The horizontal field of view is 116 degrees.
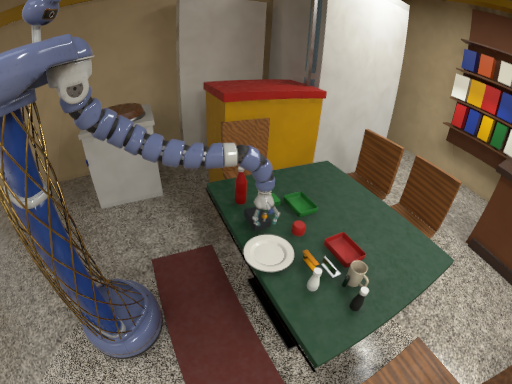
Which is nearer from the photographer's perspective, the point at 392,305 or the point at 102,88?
the point at 392,305

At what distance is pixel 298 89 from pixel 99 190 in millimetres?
2320

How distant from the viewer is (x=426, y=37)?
330.2 centimetres

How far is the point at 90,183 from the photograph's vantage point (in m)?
2.911

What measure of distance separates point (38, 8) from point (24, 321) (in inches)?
83.77

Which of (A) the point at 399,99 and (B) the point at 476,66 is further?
(A) the point at 399,99

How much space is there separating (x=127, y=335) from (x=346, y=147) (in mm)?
3127

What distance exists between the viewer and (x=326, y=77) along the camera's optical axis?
246.7 centimetres

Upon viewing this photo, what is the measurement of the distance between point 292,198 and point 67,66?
1311mm

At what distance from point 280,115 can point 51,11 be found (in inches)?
80.33

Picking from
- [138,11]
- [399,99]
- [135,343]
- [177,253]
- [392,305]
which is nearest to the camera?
[392,305]

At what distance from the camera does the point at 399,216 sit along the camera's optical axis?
4.593 feet

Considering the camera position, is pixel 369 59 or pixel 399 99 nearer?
pixel 369 59

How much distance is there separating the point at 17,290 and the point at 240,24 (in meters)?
3.723

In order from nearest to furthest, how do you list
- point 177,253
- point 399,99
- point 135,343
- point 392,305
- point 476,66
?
point 392,305 < point 135,343 < point 177,253 < point 476,66 < point 399,99

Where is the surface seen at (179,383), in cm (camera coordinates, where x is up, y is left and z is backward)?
(-114.6, 45.8, -116.2)

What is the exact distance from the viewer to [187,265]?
1.952m

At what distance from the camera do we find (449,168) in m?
3.662

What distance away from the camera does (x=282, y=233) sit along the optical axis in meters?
1.251

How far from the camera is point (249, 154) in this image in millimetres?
966

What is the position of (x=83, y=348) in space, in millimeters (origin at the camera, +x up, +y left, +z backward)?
(-1071, 1181, -1212)

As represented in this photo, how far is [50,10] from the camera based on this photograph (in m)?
0.504

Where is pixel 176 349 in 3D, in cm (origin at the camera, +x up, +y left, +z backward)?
(-100.5, 50.7, -134.3)
